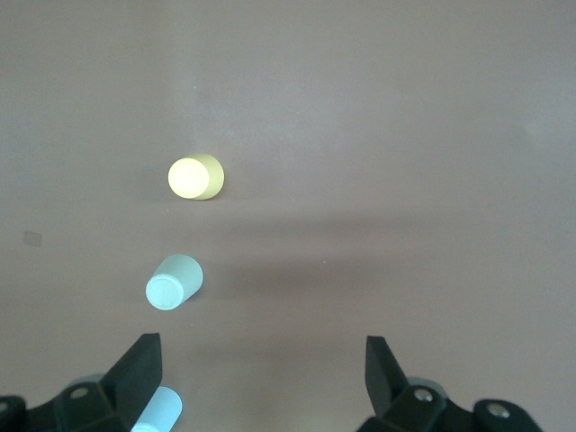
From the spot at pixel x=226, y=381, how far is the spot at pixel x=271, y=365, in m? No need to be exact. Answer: 0.09 meters
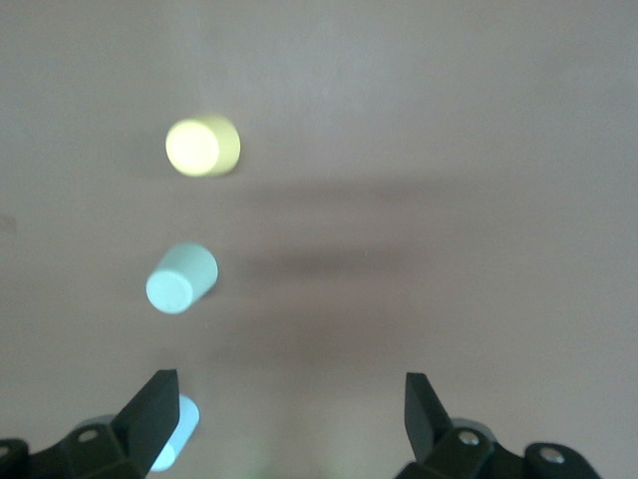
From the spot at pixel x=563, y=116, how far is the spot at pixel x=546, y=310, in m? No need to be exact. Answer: 0.27 meters
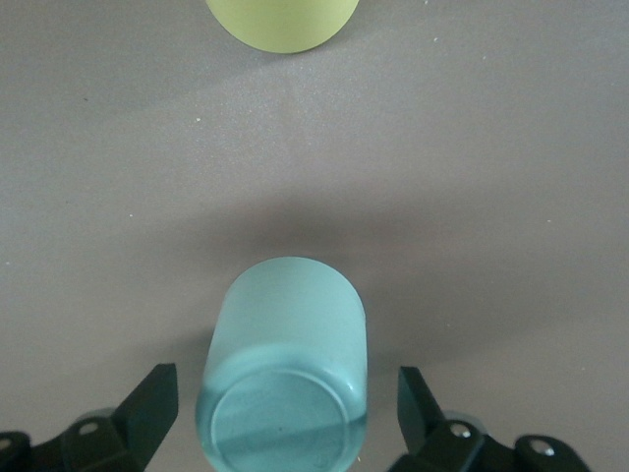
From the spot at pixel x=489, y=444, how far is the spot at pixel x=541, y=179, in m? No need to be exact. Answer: 0.14 meters
